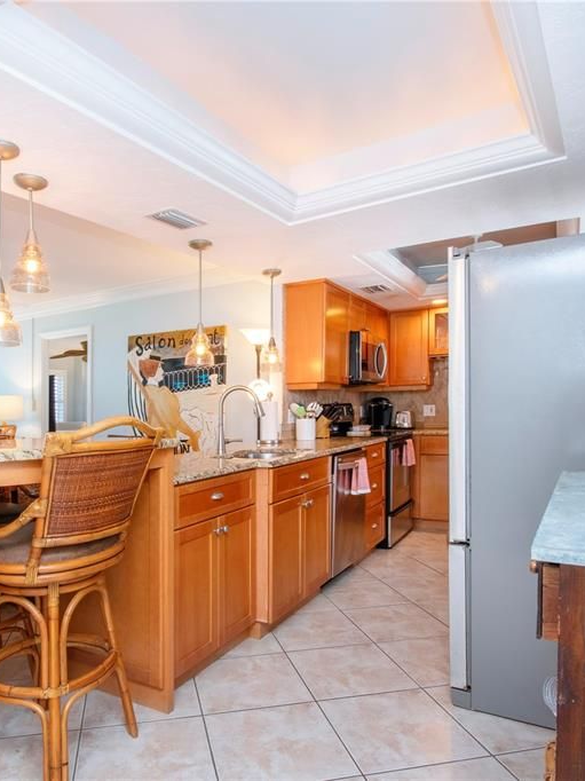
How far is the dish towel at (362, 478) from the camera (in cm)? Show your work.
Endpoints: (360, 457), (363, 495)
Physical size: about 26.5 cm
Size in the image = sqrt((363 - 360)^2 + (495 - 457)^2) = 38 px
Focal length: about 530 px
Depth = focal length * physical size / size in the image = 530 * 26.5 / 38 = 369.6 cm
